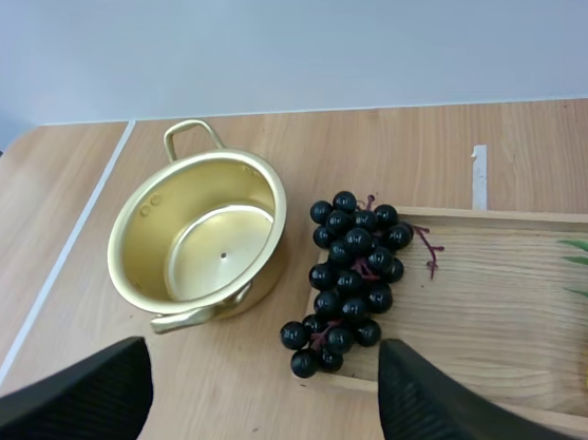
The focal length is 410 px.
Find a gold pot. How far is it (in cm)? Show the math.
Position in the image: (195, 251)
Edge pixels: (130, 198), (275, 281)
Size in the image = √((275 − 130)² + (281 − 198)²) = 167 px
Actual size ≈ 15.9 cm
Depth = focal length × actual size ÷ size in the image = 410 × 15.9 ÷ 167 = 39.0 cm
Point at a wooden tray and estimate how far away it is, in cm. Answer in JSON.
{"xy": [495, 322], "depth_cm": 30.7}
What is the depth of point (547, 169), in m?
0.369
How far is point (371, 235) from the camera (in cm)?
32.4
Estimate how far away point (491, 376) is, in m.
0.290
